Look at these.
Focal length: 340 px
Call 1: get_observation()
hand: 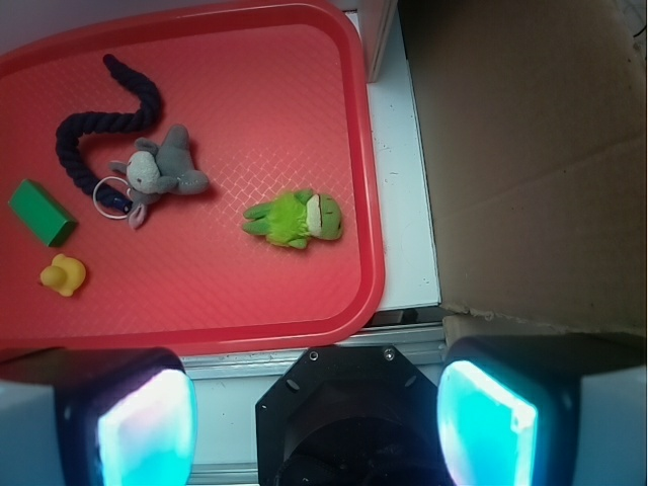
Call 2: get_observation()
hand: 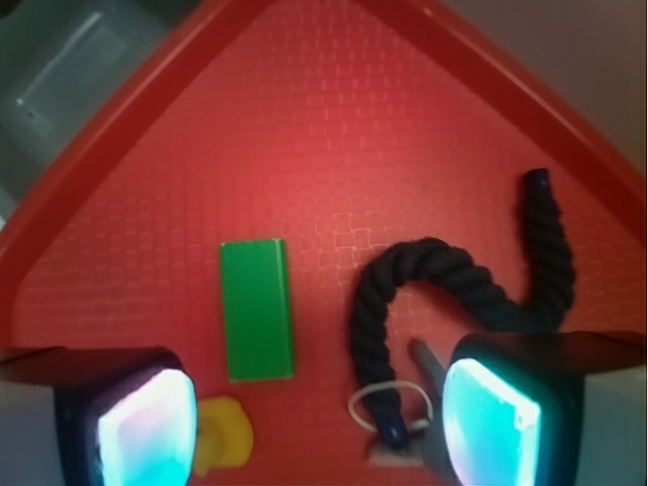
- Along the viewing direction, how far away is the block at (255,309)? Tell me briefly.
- About 15.1 cm.
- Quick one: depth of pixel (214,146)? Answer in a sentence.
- It's about 17.3 cm away.
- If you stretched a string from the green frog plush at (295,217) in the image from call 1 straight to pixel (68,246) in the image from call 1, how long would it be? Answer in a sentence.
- The distance is about 20.8 cm.
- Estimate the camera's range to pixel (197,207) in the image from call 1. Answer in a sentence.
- I'd estimate 28.9 cm.
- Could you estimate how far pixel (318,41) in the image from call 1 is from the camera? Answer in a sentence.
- The camera is 30.0 cm from pixel (318,41) in the image from call 1.
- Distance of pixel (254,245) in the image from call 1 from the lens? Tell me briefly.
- Estimated at 28.6 cm.
